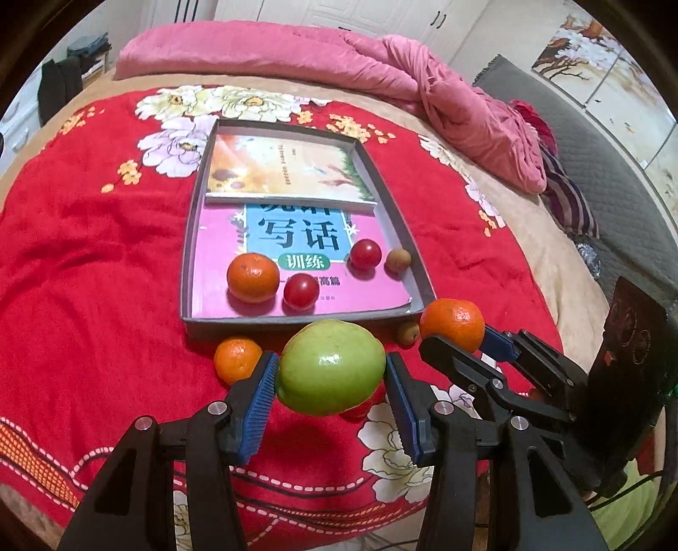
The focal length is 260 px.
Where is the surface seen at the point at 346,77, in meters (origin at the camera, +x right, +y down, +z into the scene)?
(0.036, -0.589, 0.546)

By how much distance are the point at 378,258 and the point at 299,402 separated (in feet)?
0.610

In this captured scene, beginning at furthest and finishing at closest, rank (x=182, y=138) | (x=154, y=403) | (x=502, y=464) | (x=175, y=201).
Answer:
(x=182, y=138) > (x=175, y=201) > (x=154, y=403) > (x=502, y=464)

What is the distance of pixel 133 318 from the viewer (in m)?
0.163

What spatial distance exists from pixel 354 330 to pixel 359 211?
23.6 cm

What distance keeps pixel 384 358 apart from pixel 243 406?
0.063m

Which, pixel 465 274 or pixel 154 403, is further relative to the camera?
pixel 465 274

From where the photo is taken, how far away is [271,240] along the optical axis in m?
0.247

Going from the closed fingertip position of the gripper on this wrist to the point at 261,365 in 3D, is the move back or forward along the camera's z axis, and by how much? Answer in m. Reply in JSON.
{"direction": "back", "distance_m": 0.031}

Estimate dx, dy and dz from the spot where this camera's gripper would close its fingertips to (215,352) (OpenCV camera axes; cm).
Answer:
(-8.6, 1.0, 4.3)

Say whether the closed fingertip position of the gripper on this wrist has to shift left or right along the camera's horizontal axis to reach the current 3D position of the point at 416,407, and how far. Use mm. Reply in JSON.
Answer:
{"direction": "right", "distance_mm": 28}

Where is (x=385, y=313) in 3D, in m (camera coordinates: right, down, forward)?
(0.049, 0.022, 0.247)

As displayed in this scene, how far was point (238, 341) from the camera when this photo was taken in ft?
0.577

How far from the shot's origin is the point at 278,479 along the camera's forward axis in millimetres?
152

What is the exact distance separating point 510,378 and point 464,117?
638 mm

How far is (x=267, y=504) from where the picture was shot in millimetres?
140

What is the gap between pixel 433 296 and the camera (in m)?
0.244

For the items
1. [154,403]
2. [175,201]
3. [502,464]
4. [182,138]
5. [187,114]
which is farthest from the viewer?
[187,114]

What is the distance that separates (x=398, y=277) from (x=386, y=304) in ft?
0.137

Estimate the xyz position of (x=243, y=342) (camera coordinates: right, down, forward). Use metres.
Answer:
(-0.065, 0.037, 0.176)

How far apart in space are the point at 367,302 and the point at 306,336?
0.495 ft

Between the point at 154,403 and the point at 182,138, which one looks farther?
the point at 182,138

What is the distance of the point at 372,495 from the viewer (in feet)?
0.556

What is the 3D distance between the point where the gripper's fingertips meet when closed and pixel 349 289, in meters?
0.125

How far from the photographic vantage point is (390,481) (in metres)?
0.178

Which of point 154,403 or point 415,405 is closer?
point 415,405

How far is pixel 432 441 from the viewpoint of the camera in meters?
0.065
